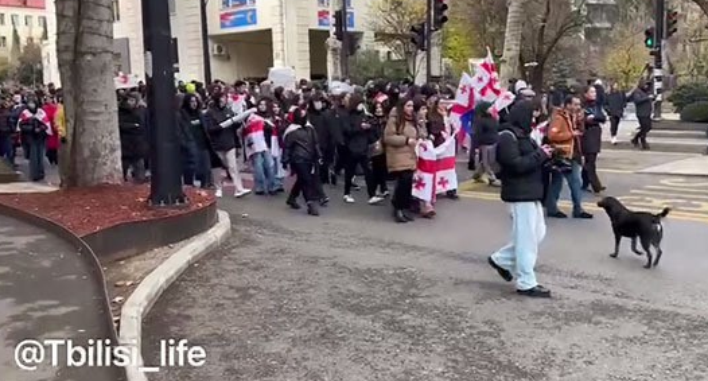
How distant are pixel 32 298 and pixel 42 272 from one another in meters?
0.77

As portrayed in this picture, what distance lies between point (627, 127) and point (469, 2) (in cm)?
1411

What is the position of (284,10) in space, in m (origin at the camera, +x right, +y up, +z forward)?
(-3.37, 8.77, 40.63)

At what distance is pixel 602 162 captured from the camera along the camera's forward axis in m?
16.5

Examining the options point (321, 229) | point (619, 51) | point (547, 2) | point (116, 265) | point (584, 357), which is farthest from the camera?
point (619, 51)

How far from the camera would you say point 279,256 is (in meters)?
8.57

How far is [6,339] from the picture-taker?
17.5ft

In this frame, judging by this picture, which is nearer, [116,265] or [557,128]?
[116,265]

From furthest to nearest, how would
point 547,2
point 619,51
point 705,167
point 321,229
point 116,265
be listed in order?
point 619,51, point 547,2, point 705,167, point 321,229, point 116,265

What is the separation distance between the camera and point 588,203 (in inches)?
458

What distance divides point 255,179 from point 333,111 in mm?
1597

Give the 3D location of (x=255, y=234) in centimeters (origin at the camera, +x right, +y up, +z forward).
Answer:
(-115, -51, 970)

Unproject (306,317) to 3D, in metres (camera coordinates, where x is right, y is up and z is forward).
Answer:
(-0.36, -0.96, 6.38)

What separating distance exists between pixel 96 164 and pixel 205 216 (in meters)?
2.06

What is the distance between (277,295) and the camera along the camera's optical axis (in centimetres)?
702

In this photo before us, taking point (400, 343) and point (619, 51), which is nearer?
point (400, 343)

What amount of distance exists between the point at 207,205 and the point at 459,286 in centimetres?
326

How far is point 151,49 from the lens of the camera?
9146 millimetres

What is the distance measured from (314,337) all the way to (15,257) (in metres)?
3.25

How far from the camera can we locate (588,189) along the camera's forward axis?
12792 millimetres

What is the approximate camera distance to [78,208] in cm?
909

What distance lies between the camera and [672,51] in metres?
44.5

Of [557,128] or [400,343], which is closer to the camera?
[400,343]
